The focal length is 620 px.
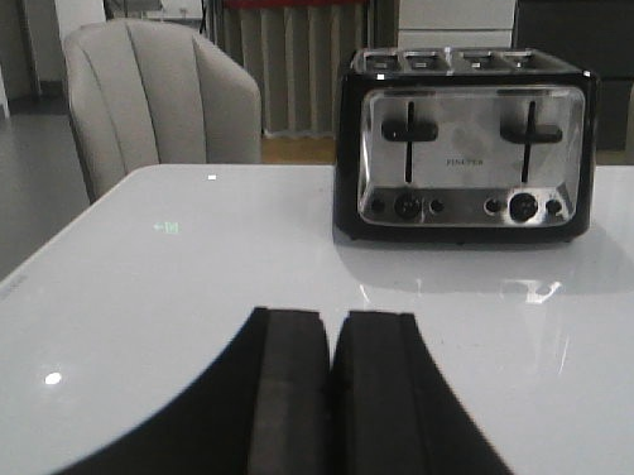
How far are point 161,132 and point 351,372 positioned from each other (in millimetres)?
1570

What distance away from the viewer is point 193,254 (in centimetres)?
64.1

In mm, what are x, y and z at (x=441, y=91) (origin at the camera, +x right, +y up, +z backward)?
(118, 138, -579)

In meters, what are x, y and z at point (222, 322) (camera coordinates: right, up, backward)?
(-0.077, -0.070, -0.514)

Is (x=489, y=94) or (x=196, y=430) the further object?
(x=489, y=94)

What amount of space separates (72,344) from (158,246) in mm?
184

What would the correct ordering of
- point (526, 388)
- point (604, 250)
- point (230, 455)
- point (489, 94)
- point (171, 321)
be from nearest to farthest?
1. point (230, 455)
2. point (526, 388)
3. point (171, 321)
4. point (489, 94)
5. point (604, 250)

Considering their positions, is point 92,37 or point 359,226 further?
point 92,37

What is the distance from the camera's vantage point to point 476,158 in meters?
0.603

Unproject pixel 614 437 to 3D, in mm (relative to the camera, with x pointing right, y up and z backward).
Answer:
(180, -121, -377)

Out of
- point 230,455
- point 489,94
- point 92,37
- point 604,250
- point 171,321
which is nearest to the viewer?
point 230,455

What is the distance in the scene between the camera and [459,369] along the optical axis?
44.4 centimetres

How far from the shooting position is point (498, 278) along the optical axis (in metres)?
0.573

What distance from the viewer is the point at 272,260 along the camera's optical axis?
62.0 centimetres

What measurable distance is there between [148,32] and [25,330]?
46.57 inches

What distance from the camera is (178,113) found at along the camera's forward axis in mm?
1576

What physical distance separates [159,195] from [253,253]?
0.763 ft

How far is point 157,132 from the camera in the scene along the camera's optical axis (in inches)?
62.32

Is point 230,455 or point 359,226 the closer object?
point 230,455

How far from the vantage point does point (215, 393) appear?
8.9 cm

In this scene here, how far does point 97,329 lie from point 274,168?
0.452m

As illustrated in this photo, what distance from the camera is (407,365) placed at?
0.097 metres

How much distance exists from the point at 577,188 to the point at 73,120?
1.139 meters
